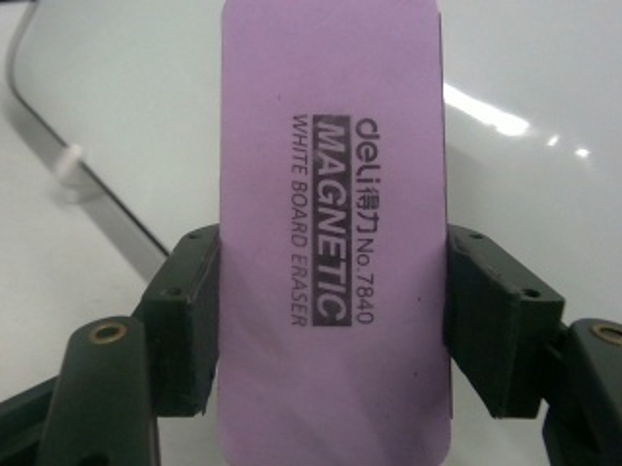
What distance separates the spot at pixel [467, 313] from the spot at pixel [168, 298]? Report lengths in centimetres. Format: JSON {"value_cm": 5.6}
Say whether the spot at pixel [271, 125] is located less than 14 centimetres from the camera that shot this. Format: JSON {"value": true}
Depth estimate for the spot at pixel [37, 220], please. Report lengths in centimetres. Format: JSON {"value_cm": 23.1}
